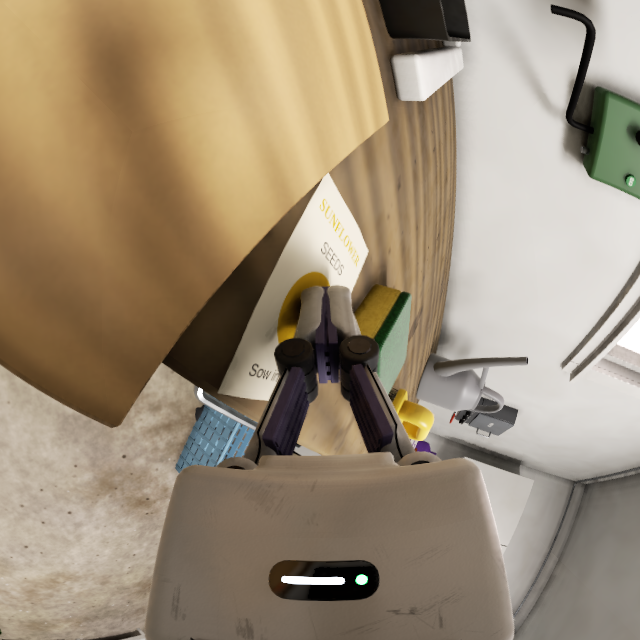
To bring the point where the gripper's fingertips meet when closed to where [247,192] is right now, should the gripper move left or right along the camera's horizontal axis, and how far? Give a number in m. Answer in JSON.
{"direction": "left", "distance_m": 0.023}

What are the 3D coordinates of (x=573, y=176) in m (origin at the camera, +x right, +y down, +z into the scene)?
(0.465, -0.264, 0.309)

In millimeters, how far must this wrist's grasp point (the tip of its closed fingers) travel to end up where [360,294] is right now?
76

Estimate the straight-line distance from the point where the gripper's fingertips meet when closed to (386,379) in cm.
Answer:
11.0

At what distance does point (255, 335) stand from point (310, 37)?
0.397 feet

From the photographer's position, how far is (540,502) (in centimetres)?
147.6

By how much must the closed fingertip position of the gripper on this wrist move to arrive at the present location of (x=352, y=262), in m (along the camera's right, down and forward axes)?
(0.017, -0.038, 0.040)

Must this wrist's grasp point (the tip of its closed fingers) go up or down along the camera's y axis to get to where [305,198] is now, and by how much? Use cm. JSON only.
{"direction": "up", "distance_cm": 5.6}

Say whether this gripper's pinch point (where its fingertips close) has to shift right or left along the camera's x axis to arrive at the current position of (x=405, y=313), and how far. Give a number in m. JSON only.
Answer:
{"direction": "right", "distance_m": 0.063}

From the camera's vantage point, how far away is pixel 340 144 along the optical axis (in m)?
0.095

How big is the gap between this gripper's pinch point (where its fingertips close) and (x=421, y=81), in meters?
0.187

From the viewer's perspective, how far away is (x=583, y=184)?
0.304 m

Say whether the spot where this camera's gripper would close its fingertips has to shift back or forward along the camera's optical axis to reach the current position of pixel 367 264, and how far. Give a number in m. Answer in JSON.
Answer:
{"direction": "forward", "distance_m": 0.064}

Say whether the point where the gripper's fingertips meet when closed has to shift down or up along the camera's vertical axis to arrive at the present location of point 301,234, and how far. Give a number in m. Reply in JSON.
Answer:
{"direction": "up", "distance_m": 0.040}

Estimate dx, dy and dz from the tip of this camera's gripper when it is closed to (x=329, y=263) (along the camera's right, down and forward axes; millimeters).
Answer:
(2, -32, 16)

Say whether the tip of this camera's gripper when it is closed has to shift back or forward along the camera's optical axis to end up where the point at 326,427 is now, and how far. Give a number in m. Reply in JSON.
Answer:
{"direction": "forward", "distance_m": 0.094}

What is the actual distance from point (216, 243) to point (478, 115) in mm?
538

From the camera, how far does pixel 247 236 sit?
0.073 m

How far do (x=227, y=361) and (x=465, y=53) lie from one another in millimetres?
548

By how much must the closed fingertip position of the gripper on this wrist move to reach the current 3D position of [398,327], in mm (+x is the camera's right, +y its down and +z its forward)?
(55, 5, 65)
